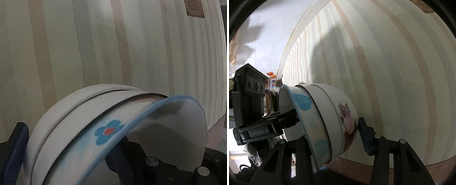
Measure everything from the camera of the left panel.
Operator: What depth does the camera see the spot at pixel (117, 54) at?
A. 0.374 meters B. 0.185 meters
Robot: B.
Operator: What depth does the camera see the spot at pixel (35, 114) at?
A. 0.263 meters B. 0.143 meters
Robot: B.
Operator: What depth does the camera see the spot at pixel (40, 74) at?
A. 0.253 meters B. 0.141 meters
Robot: B.
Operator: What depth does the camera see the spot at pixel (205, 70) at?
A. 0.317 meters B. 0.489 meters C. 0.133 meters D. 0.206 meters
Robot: A.
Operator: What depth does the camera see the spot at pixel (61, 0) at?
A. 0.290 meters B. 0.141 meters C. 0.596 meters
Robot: B.
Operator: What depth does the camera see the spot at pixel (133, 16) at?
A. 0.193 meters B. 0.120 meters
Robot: A.
